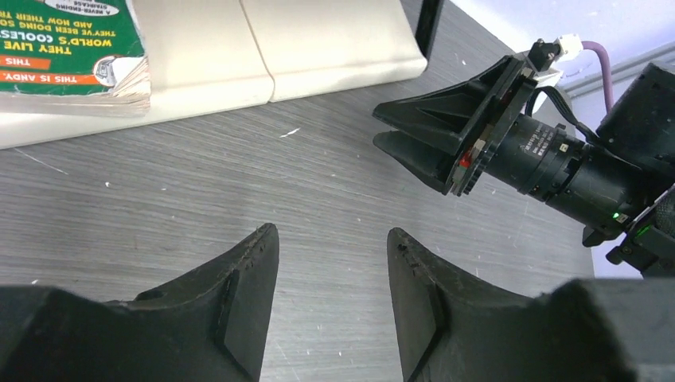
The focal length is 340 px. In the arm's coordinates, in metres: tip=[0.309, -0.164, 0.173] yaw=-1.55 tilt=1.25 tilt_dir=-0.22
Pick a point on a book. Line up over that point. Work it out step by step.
Book: at (73, 57)
Where the gripper would land: (218, 264)
Gap right in the image ≈ -0.112 m
Gap up in the image ≈ 0.105 m
Image right, in the arm's axes = (cos(yaw), sin(yaw)) = (cos(-1.55), sin(-1.55)) = (0.021, -1.000)
Image up, in the arm's axes = (-sin(yaw), cos(yaw)) = (1.000, 0.021)
Move = gap right × image right + gap up × image up = -0.112 × (0.021, -1.000) + 0.105 × (1.000, 0.021) = (0.103, 0.114) m
Target = tip + move = (0.309, -0.164) + (0.103, 0.114) = (0.412, -0.050) m
Distance to move = √(0.103² + 0.114²) = 0.154 m
Lined up already (within 0.02 m)? 0.154 ≥ 0.02, so no
